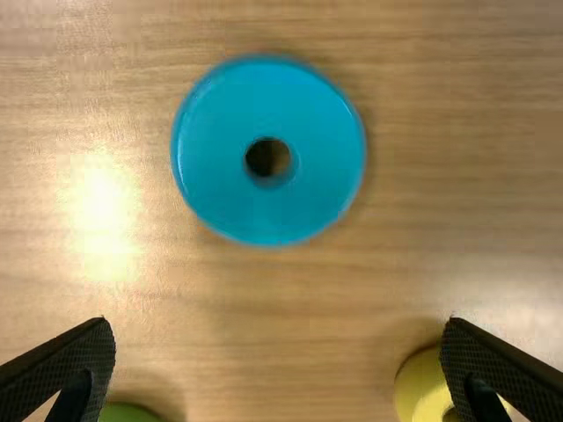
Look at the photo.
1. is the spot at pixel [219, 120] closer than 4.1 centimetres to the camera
no
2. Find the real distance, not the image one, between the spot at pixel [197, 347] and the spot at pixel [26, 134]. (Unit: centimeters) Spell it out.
eleven centimetres
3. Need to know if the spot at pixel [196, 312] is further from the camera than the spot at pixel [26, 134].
yes
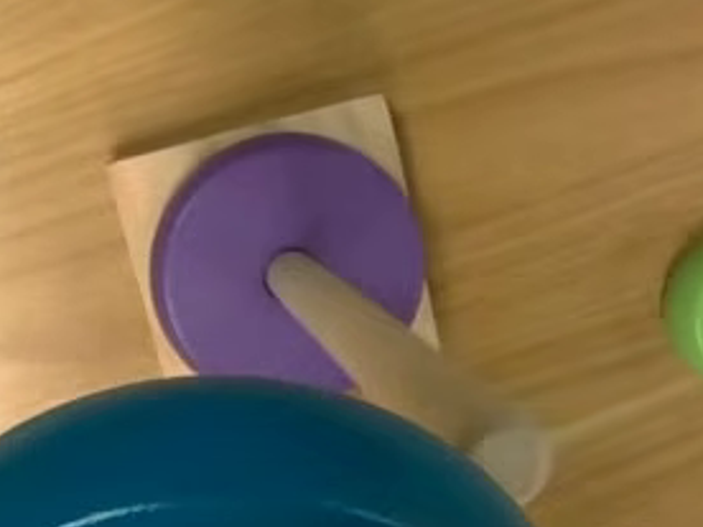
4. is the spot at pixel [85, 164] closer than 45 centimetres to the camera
yes
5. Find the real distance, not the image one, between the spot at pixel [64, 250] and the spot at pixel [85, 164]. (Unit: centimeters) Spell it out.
three centimetres
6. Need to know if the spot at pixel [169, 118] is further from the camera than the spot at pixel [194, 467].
yes
